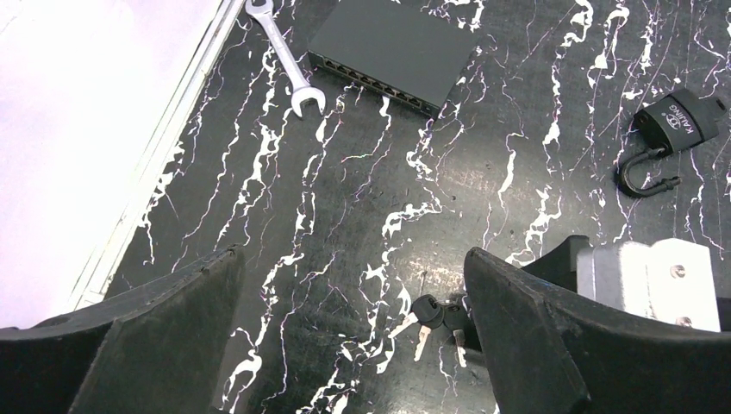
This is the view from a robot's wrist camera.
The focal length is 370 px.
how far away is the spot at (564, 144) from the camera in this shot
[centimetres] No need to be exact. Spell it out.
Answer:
Thirty-eight centimetres
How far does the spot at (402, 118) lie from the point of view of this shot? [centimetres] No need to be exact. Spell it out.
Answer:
Forty centimetres
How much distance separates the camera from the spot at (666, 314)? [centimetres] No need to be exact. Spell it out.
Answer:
Fourteen centimetres
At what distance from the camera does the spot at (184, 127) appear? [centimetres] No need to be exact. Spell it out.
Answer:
Forty-one centimetres
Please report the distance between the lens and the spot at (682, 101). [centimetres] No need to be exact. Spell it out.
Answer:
Thirty-six centimetres
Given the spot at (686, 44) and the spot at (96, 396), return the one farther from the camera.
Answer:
The spot at (686, 44)
